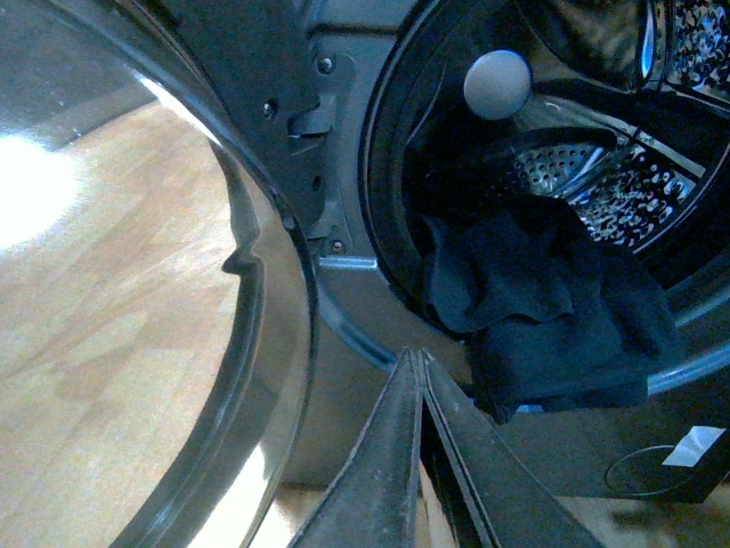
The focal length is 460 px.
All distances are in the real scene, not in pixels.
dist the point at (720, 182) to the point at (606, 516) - 18.6 inches
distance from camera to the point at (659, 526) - 24.7 inches
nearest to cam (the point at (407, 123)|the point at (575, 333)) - the point at (407, 123)
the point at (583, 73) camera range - 28.6 inches
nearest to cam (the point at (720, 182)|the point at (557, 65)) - the point at (720, 182)
